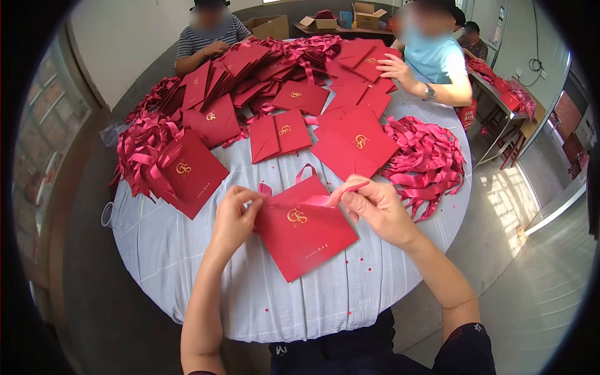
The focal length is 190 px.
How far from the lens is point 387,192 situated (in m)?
0.210

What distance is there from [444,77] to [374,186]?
2.437ft

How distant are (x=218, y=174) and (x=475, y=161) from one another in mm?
1818

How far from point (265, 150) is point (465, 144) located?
0.572 meters

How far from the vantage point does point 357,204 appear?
0.213m

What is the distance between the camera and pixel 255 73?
542 millimetres

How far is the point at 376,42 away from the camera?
17.93 inches

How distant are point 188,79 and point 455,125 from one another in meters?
0.903

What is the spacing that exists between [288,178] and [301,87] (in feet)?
1.094

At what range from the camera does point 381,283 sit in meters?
0.279

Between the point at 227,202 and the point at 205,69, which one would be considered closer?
the point at 227,202

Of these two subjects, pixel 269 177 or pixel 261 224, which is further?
pixel 269 177

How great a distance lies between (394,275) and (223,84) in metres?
0.607

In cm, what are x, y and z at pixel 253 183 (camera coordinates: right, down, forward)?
(-11.6, -1.4, 39.4)

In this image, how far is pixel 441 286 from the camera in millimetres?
227

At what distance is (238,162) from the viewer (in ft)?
1.408

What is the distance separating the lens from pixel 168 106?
0.525 metres

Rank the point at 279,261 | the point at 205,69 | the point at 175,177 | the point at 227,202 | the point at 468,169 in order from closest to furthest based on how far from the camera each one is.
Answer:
the point at 227,202
the point at 279,261
the point at 175,177
the point at 468,169
the point at 205,69

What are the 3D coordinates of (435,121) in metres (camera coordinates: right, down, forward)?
(0.393, -0.214, 0.475)

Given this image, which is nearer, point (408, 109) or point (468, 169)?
point (468, 169)

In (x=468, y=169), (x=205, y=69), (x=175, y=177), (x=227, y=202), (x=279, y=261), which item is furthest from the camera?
(x=205, y=69)

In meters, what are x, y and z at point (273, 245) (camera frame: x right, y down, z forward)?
(-0.056, 0.091, 0.305)

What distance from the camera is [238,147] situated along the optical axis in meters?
0.456
